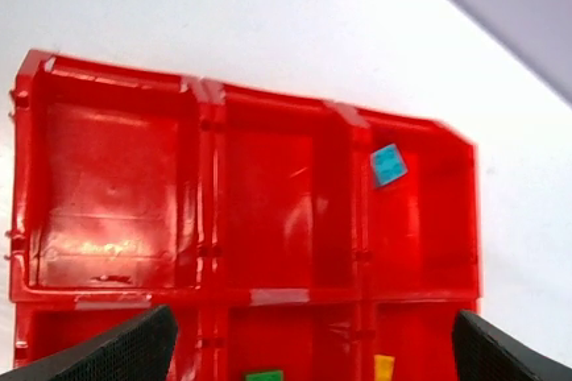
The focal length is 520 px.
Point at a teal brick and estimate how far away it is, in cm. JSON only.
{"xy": [388, 165], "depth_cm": 49.3}
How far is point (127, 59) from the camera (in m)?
0.418
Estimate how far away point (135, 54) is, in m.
0.421
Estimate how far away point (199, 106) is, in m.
0.363
